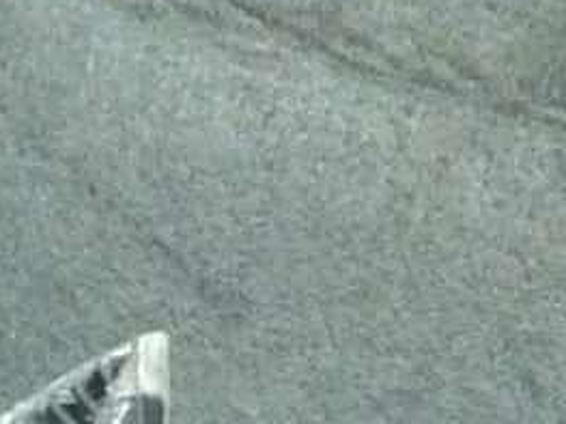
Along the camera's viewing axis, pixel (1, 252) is 18.2 cm out.
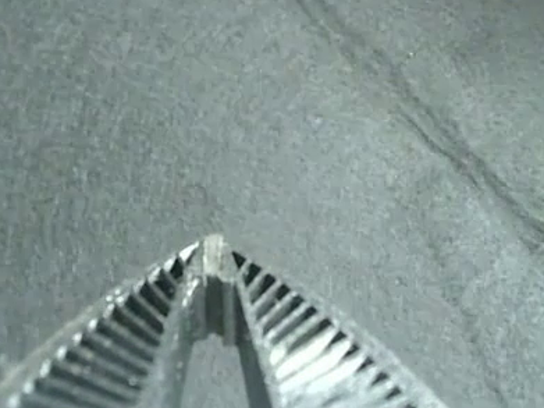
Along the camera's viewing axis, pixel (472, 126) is 26.1 cm out.
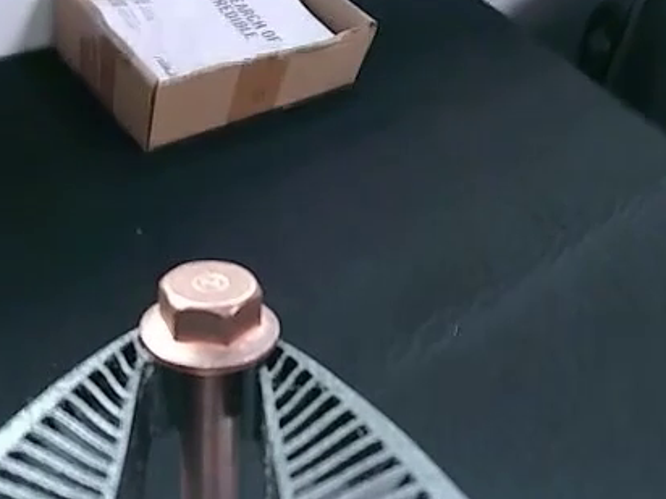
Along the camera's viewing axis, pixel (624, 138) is 76.8 cm out.
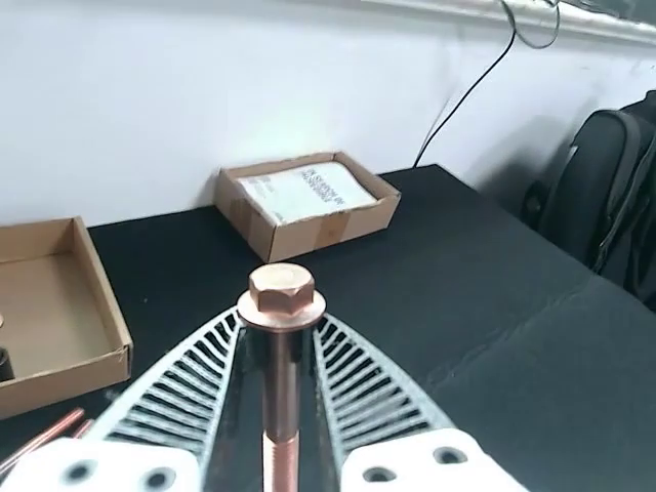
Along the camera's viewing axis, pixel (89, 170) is 51.7 cm out.
